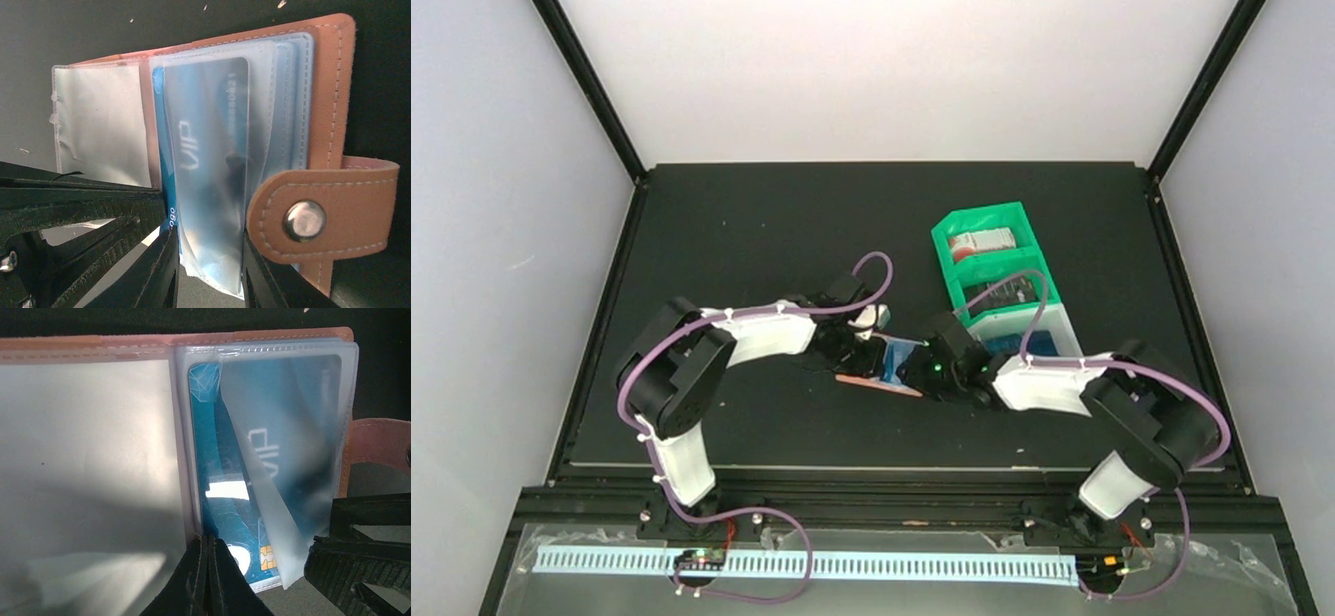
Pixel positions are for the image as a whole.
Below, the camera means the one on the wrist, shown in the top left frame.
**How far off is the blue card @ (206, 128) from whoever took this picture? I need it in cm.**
9.9 centimeters

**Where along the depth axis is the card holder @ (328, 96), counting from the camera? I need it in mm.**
80 millimeters

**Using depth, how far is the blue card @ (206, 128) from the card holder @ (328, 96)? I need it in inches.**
1.6 inches

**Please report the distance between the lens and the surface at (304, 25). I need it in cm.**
8.1 centimeters

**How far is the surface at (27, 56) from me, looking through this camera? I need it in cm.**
20.4 centimeters

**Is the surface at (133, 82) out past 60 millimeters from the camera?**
Yep

